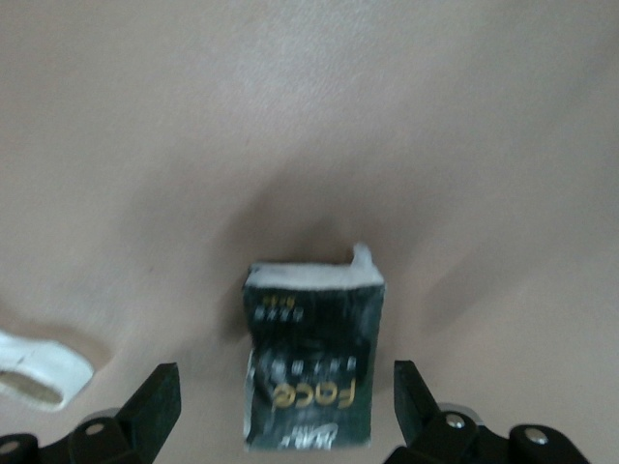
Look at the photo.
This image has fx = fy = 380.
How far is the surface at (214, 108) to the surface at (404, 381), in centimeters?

12.3 centimeters

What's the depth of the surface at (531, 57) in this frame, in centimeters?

14.2 centimeters

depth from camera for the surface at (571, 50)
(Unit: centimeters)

14.2 centimeters

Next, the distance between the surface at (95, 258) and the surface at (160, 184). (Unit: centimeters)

4.4 centimeters

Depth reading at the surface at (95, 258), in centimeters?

15.7 centimeters

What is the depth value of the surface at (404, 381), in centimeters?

13.0 centimeters

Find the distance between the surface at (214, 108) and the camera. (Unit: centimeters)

14.3 centimeters

